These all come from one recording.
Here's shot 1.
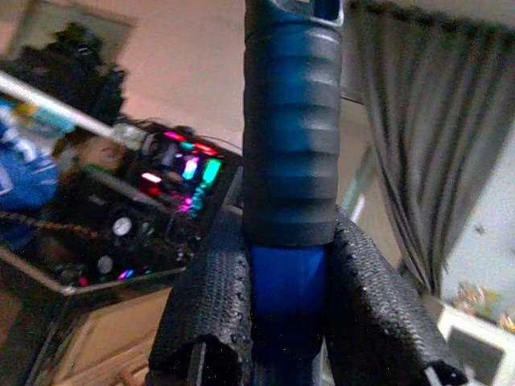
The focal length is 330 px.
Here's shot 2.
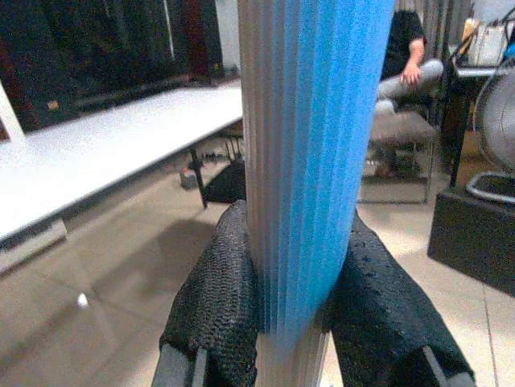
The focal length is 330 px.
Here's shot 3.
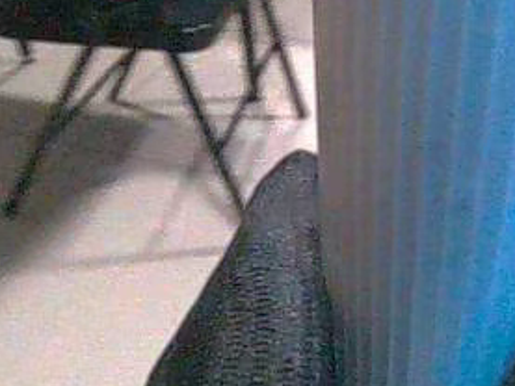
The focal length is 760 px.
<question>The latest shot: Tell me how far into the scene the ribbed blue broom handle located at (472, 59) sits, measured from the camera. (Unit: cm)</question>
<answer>That's 5.3 centimetres.</answer>
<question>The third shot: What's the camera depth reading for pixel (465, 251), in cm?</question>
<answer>6.0 centimetres from the camera.</answer>
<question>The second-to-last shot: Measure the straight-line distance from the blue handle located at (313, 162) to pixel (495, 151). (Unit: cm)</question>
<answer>My estimate is 133.0 centimetres.</answer>
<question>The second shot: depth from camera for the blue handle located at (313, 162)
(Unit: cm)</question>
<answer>5.5 centimetres or so.</answer>
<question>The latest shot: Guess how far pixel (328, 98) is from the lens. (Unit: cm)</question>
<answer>That's 6.1 centimetres.</answer>
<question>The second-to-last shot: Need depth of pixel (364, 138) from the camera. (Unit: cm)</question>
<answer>Approximately 5.9 centimetres.</answer>
